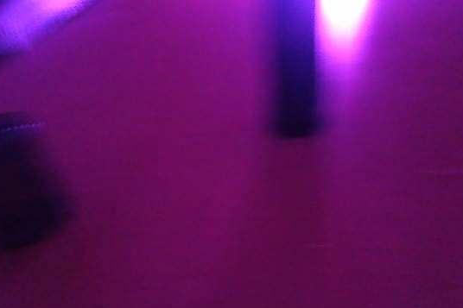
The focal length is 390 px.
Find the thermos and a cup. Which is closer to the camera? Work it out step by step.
Thermos: at (296, 68), depth ≈ 38.9 cm
Cup: at (3, 184), depth ≈ 32.7 cm
Compare the depths: 32.7 < 38.9
Closer: cup
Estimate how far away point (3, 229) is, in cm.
35.6
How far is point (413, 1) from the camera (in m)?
0.674
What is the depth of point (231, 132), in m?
0.459
